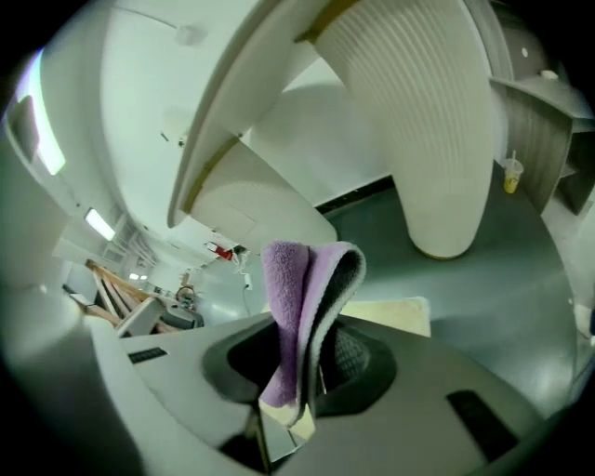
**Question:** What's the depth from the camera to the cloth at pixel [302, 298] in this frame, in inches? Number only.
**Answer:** 3.3

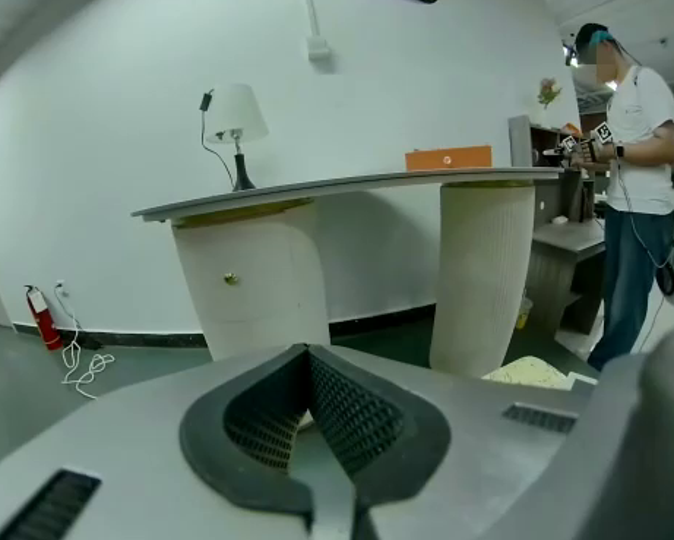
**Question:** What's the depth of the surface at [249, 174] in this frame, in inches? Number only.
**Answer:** 31.9

